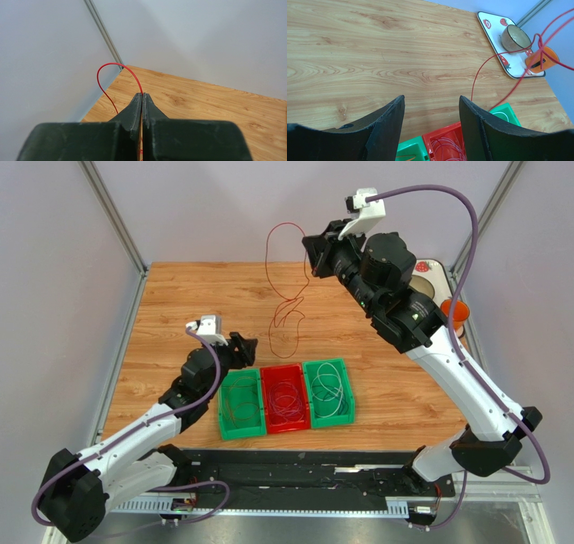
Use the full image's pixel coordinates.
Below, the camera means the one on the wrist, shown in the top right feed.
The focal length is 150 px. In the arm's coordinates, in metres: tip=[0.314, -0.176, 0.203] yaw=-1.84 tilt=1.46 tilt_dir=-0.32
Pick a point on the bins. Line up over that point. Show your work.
Bins: pixel (446, 137)
Going straight down, the gripper lands at: (396, 137)
Gap right in the image ≈ 0.114 m
Gap up in the image ≈ 0.009 m
Image right, in the arm's axes = (cos(yaw), sin(yaw)) = (cos(-1.84), sin(-1.84)) = (-0.266, -0.964)
Image up, in the arm's axes = (-sin(yaw), cos(yaw)) = (0.964, -0.266)
Move = gap right × image right + gap up × image up = 0.114 × (-0.266, -0.964) + 0.009 × (0.964, -0.266) = (-0.022, -0.112) m
Goal = tip + move = (0.314, -0.176) + (-0.022, -0.112) = (0.292, -0.288) m
Length of the move = √((-0.022)² + (-0.112)²) = 0.114 m
Already lined up (within 0.02 m)? 0.114 ≥ 0.02, so no
